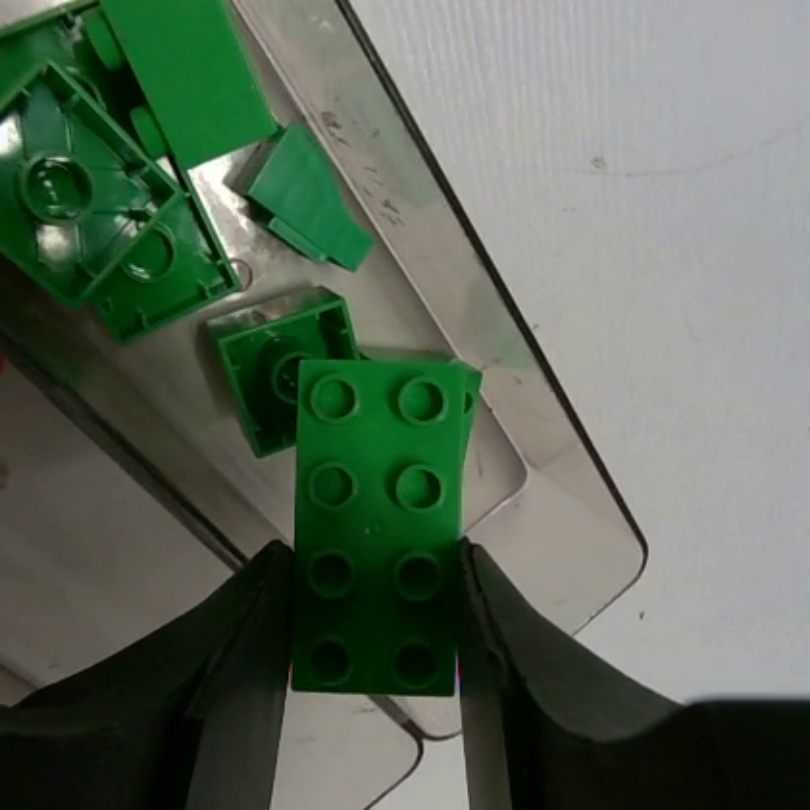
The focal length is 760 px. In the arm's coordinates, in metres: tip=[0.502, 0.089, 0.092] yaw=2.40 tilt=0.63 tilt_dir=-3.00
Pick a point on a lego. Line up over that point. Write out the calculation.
Lego: pixel (47, 177)
Going straight down, the gripper lands at: (376, 556)
Offset right in the image ≈ -0.047 m
Offset up in the image ≈ 0.069 m
Image right, in the arm's axes = (cos(yaw), sin(yaw)) = (cos(2.40), sin(2.40)) = (-0.737, 0.675)
Image up, in the arm's axes = (-sin(yaw), cos(yaw)) = (-0.675, -0.737)
Move = offset right × image right + offset up × image up = -0.047 × (-0.737, 0.675) + 0.069 × (-0.675, -0.737) = (-0.012, -0.083) m
New position = tip + move = (0.502, 0.089) + (-0.012, -0.083) = (0.490, 0.006) m
Distance to move = √((-0.012)² + (-0.083)²) = 0.084 m
Already lined up (within 0.02 m)? 0.084 ≥ 0.02, so no
